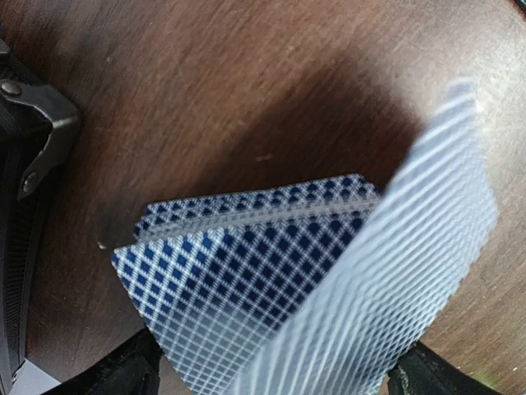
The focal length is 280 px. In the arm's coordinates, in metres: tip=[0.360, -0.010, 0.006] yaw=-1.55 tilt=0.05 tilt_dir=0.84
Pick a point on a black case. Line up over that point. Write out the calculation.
Black case: at (39, 119)
Going straight down, the gripper lands at: (273, 348)
Gap right in the picture ≈ -0.050 m
Gap up in the picture ≈ 0.085 m
Picture right, in the arm's axes = (cos(yaw), sin(yaw)) = (cos(-1.55), sin(-1.55)) = (0.021, -1.000)
Picture up, in the arm's axes = (-sin(yaw), cos(yaw)) = (1.000, 0.021)
Move = gap right · picture right + gap up · picture up = -0.050 · (0.021, -1.000) + 0.085 · (1.000, 0.021) = (0.084, 0.052) m
New position = tip + move = (0.360, -0.010) + (0.084, 0.052) = (0.444, 0.042) m
Length of the move = √(0.084² + 0.052²) = 0.099 m
Lined up to begin with (within 0.02 m)? 0.099 ≥ 0.02, so no
